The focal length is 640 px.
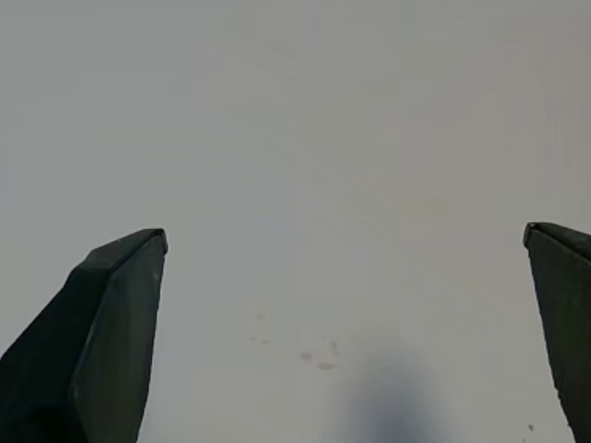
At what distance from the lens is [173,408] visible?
0.167 m

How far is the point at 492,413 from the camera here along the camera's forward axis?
178 mm

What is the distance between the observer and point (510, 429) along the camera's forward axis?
0.175 meters

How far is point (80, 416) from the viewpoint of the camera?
0.260 feet

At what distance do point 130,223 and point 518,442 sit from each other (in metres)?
0.137

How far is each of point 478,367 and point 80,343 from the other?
136 millimetres

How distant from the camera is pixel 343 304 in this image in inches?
7.85

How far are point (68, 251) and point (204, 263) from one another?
0.043 meters

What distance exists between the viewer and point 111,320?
0.094m

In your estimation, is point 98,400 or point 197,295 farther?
point 197,295

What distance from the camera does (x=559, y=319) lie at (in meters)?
0.105

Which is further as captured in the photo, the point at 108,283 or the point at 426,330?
the point at 426,330

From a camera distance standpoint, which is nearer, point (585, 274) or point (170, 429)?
point (585, 274)

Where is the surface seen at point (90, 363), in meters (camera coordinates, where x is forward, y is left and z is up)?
(0.085, 0.027, -0.019)

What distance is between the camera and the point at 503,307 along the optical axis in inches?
8.13

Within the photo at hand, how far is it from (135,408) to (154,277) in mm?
25

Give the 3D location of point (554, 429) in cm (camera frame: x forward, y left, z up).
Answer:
(17.6, -7.3, -5.8)
